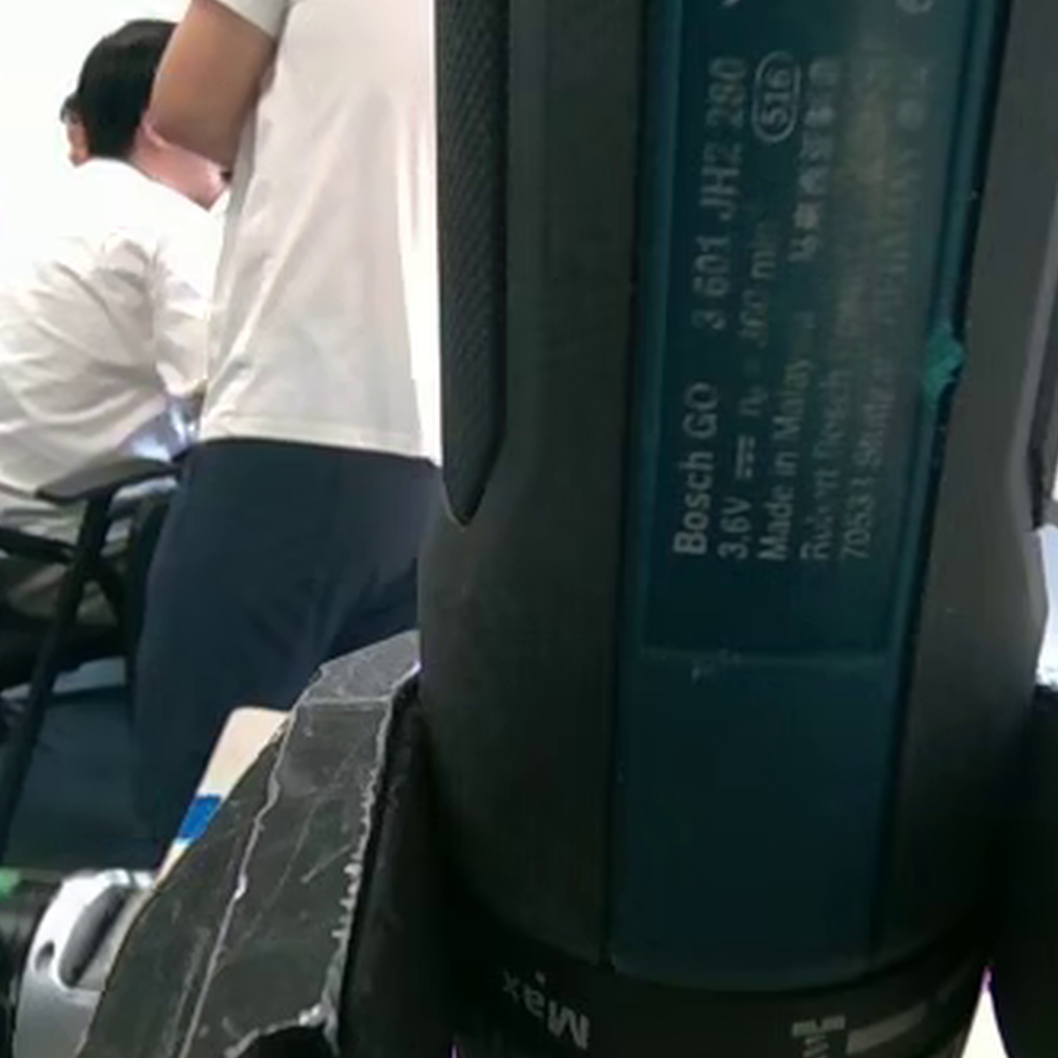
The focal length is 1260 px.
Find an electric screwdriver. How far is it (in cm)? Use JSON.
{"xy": [760, 342], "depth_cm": 5.9}
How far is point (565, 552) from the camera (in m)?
0.064
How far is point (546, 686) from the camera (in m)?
0.068
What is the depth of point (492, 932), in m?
0.077
